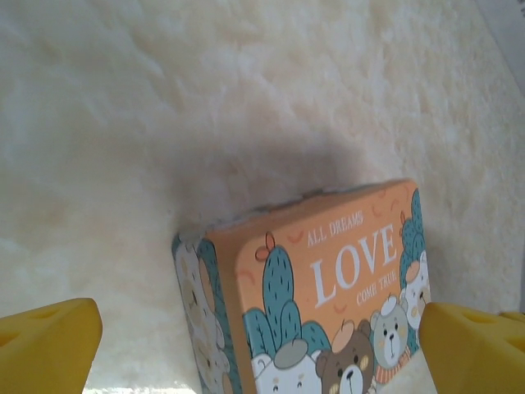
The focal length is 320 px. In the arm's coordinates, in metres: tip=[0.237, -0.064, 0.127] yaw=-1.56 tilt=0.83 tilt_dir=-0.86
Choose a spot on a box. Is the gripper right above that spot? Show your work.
Box: at (328, 287)
Going straight down, the gripper lands at: (128, 266)
Gap right in the image ≈ 0.084 m
Gap up in the image ≈ -0.011 m
Image right, in the arm's axes = (cos(yaw), sin(yaw)) = (cos(-1.56), sin(-1.56)) = (0.011, -1.000)
Image up, in the arm's axes = (-sin(yaw), cos(yaw)) = (1.000, 0.011)
Move = gap right × image right + gap up × image up = 0.084 × (0.011, -1.000) + (-0.011) × (1.000, 0.011) = (-0.010, -0.084) m
New position = tip + move = (0.237, -0.064) + (-0.010, -0.084) = (0.227, -0.148) m
Length of the move = √((-0.010)² + (-0.084)²) = 0.085 m
Lined up (within 0.02 m)? 0.085 ≥ 0.02, so no
